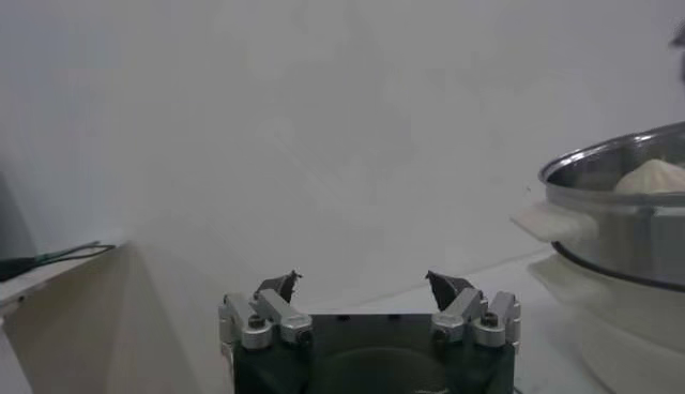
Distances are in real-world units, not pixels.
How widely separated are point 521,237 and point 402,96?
35.8 centimetres

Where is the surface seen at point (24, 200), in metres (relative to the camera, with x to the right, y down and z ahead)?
(-0.580, 0.004, 0.631)

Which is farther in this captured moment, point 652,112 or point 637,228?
point 652,112

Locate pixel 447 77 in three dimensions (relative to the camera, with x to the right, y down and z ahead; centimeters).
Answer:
(18.3, -21.3, 61.9)

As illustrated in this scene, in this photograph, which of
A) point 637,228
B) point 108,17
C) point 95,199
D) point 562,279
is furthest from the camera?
point 95,199

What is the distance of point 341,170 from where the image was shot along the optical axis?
0.64m

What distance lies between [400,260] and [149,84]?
0.55m

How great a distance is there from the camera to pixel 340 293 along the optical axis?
0.69m

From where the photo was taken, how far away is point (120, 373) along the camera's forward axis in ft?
2.36

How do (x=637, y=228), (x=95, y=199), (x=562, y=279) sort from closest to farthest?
(x=637, y=228)
(x=562, y=279)
(x=95, y=199)

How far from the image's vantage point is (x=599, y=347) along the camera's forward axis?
1.127 ft

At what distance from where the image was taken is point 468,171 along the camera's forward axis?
0.66 meters

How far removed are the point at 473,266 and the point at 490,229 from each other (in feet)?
0.26

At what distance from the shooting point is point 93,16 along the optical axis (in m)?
0.57

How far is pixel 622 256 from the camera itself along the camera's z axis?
28.0 centimetres

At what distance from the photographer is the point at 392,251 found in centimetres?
68.1

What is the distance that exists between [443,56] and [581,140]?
1.018 ft

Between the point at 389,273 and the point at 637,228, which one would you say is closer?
the point at 637,228

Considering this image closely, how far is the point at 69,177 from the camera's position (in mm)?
625

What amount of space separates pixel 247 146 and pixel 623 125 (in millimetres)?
699

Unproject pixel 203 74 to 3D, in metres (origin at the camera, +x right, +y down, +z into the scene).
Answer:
(-0.240, -0.212, 0.599)

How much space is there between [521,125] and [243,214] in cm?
53.8
